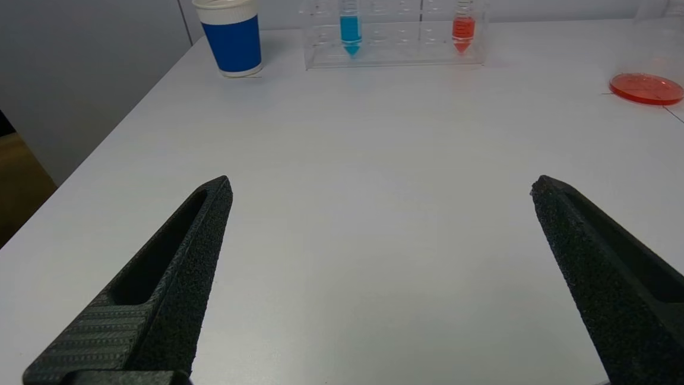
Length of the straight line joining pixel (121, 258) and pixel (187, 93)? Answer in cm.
About 27.4 cm.
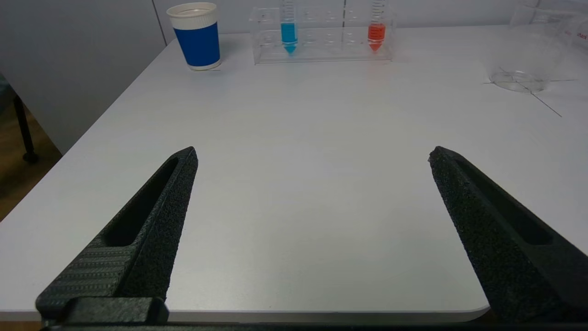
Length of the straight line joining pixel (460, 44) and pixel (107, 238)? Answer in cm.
About 65.1 cm.
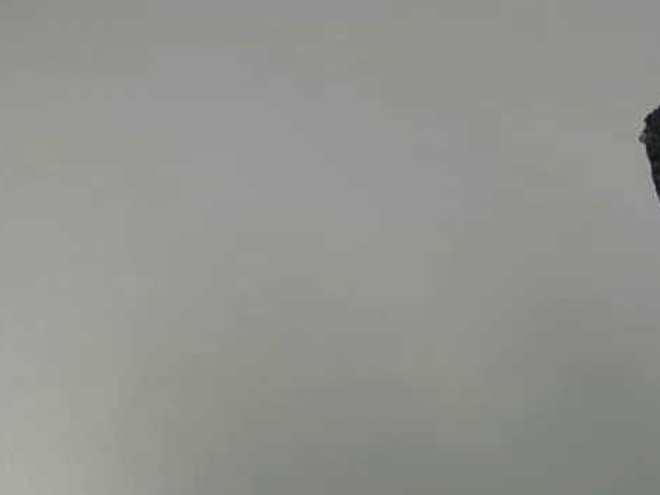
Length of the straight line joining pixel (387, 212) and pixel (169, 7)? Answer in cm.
About 15.2 cm.
